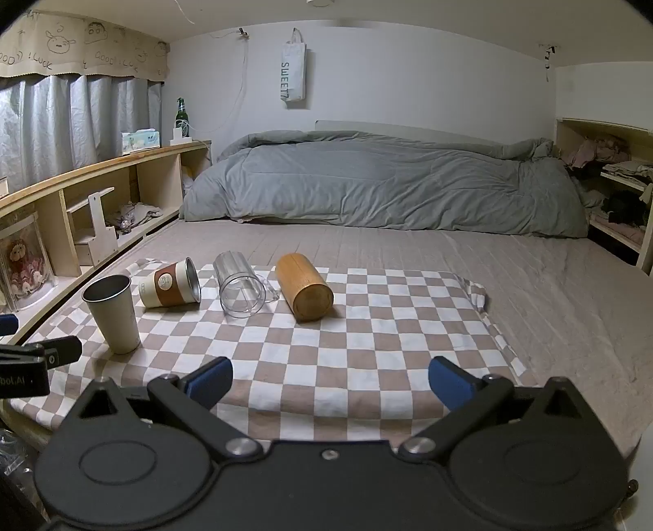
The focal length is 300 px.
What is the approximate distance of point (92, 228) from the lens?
0.733 metres

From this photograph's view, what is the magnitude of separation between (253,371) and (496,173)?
1.409 metres

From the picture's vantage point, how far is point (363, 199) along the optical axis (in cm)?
116.4

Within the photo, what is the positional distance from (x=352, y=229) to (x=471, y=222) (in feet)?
1.670

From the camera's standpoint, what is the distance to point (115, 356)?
1.233 ft

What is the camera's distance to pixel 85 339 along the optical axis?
0.397m

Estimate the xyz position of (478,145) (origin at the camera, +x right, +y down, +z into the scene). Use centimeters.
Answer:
(75.8, -71.3, 132.4)

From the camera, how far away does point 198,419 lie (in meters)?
0.062

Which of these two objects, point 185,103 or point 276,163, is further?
point 185,103

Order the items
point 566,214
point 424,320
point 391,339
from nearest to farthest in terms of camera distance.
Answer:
point 391,339, point 424,320, point 566,214

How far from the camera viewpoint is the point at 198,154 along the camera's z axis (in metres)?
1.422

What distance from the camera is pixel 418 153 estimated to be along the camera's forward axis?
129.3 cm

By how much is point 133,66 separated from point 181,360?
147.3 centimetres

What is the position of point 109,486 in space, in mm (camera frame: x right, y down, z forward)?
(-41, 38, 35)

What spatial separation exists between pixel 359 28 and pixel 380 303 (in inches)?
57.08

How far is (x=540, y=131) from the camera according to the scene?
4.261 feet

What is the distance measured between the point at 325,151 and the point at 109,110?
105.9 cm

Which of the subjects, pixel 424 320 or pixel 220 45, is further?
pixel 220 45

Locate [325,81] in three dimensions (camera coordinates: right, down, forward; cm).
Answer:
(-3.2, -101.1, 128.1)

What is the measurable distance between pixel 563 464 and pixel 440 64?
68.00 inches

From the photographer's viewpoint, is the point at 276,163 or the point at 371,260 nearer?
the point at 371,260

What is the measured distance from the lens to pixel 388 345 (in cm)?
43.6

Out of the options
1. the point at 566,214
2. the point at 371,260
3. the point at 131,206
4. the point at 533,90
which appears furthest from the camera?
the point at 533,90
